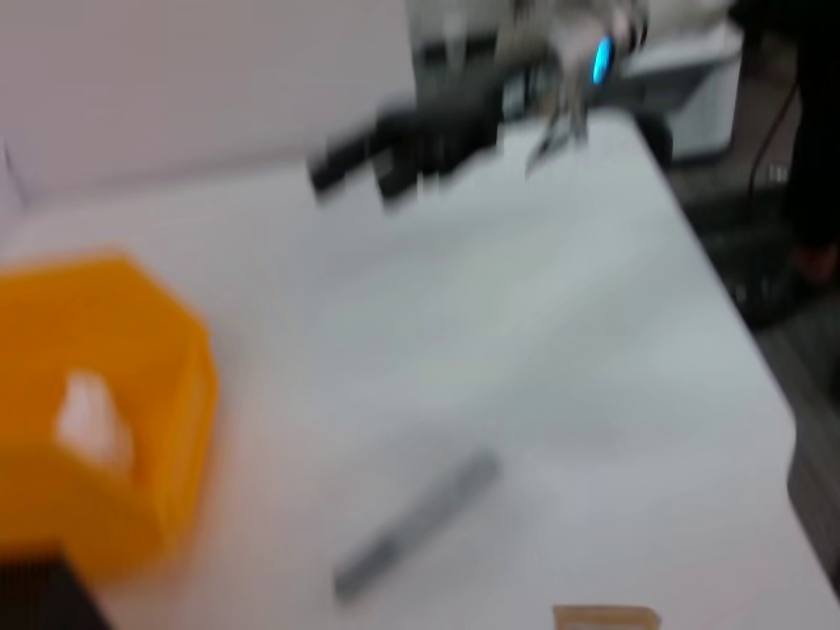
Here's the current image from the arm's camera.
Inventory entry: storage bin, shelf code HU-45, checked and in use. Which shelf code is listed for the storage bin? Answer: The storage bin's shelf code is HU-45.
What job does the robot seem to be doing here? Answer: Possibly sorting items into a bin
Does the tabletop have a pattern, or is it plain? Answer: Plain white, with soft shadows
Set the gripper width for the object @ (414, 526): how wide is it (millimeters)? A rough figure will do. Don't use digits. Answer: Twenty millimetres
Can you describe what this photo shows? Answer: This is a blurry view of a white tabletop with a slim grey object lying on it and an orange-yellow bin at the left holding something white. A dark robot arm or gripper with a small blue light reaches in from the top. The floor and some dark shapes can be seen off the right side of the table.
